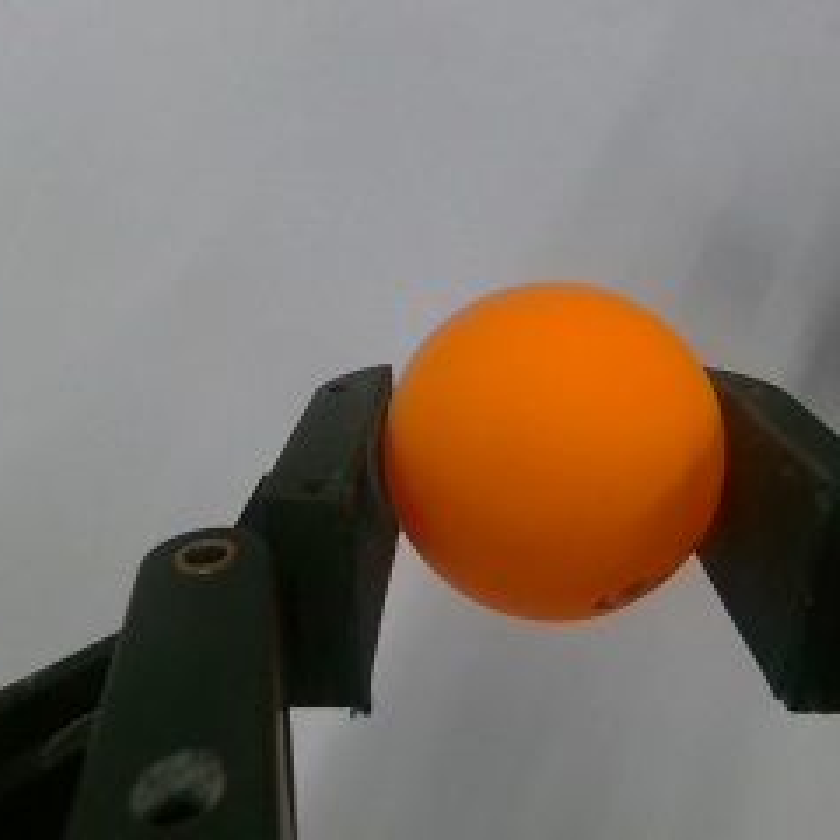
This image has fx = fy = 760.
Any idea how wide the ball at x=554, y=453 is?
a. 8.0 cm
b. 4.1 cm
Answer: b
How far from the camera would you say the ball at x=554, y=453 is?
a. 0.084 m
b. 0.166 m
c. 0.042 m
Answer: a
